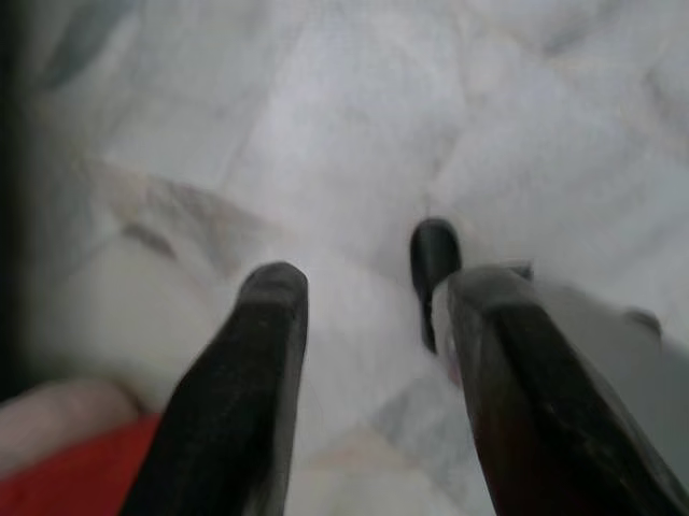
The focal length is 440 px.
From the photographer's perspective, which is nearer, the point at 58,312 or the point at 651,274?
the point at 651,274

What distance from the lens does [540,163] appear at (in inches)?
24.21

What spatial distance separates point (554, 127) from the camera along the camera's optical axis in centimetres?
61.2

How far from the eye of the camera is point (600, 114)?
608 mm

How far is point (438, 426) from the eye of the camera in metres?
0.64

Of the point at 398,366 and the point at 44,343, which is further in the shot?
the point at 44,343

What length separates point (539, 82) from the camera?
24.15 inches

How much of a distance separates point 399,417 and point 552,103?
19.79 inches

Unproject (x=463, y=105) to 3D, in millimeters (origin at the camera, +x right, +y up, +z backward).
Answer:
(167, 216, -622)

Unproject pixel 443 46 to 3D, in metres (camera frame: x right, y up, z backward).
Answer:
(0.139, 0.302, -0.625)

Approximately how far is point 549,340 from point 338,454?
2.113ft

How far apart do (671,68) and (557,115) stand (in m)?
0.17

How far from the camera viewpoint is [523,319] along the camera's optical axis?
0.238 feet

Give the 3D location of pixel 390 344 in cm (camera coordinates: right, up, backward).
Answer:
(6.4, -13.0, -63.9)

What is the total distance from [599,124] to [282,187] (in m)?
0.46

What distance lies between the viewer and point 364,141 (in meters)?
0.64

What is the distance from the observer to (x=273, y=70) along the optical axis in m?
0.65

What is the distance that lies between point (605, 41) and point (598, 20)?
31mm

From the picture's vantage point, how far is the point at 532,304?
0.253 feet

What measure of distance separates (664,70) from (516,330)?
72.7 cm

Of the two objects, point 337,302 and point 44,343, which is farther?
point 44,343
